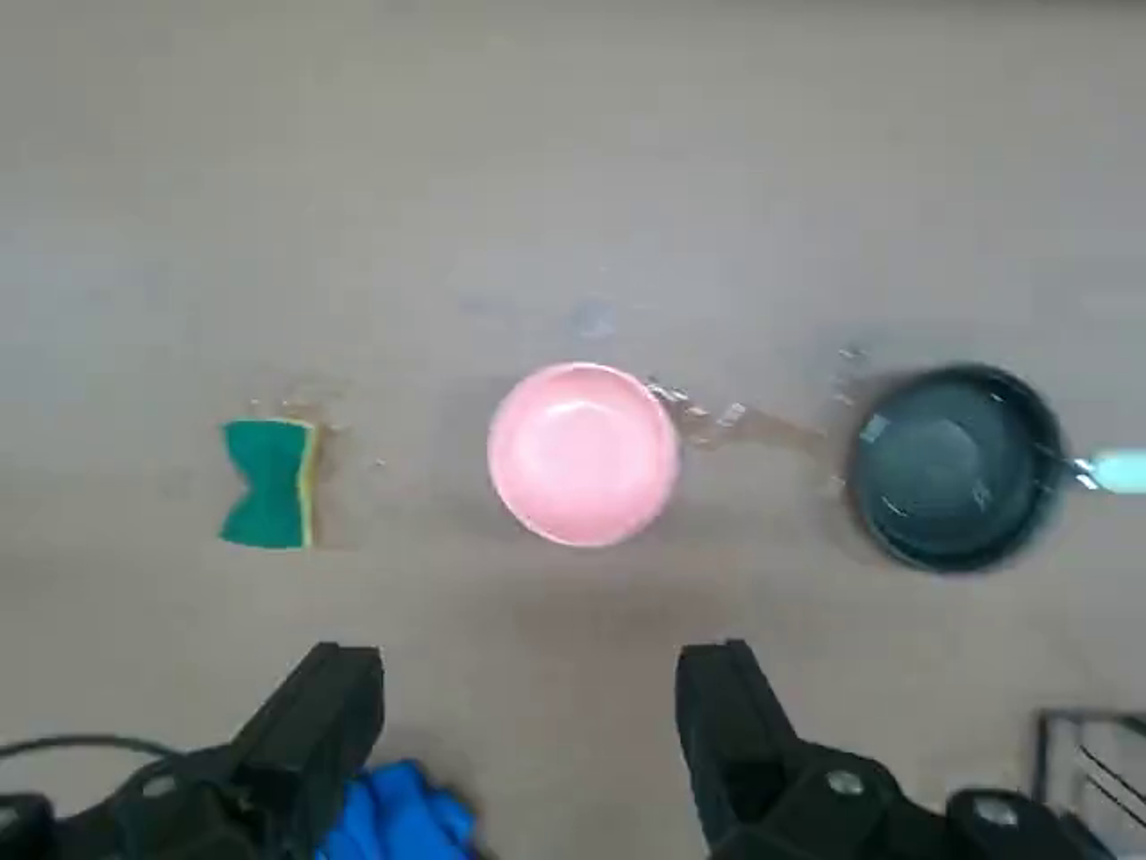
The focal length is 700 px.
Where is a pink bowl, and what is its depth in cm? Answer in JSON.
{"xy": [582, 443], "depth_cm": 54.8}
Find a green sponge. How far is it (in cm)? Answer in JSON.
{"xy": [273, 452], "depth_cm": 54.8}
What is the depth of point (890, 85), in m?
0.536
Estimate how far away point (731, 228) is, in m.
0.547
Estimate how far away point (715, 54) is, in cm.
53.7
